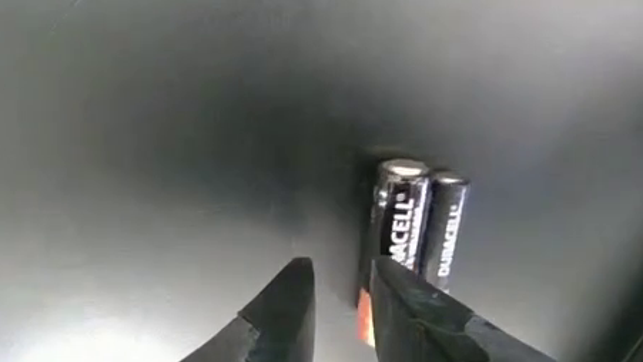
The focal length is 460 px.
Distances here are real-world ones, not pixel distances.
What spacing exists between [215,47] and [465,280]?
0.088 metres

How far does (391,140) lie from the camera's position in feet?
0.366

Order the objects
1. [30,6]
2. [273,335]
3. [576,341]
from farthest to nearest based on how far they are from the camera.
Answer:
1. [576,341]
2. [30,6]
3. [273,335]

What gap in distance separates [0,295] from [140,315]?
0.036 metres

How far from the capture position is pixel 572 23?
4.22 inches

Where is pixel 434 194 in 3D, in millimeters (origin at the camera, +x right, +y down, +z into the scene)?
(26, 3, 109)

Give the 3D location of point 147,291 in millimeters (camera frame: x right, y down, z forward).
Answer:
(-46, 29, 118)

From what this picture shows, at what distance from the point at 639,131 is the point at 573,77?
0.078 feet

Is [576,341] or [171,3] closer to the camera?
[171,3]

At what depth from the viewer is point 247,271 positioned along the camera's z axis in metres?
0.119

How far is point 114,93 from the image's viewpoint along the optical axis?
0.101 m

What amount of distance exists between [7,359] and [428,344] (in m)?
0.117

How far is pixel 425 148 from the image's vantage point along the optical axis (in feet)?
0.372

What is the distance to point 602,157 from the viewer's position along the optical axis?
120mm

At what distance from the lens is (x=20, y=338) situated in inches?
4.67

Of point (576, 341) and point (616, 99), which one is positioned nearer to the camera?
point (616, 99)

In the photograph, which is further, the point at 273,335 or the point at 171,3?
the point at 171,3

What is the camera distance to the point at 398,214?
10.6cm

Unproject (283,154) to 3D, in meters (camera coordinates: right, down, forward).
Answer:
(-0.009, -0.006, 0.110)

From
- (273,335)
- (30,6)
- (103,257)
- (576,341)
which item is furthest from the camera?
(576,341)

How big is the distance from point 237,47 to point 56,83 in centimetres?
4.1

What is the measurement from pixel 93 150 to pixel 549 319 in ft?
0.431

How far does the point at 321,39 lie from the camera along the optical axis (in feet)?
0.335
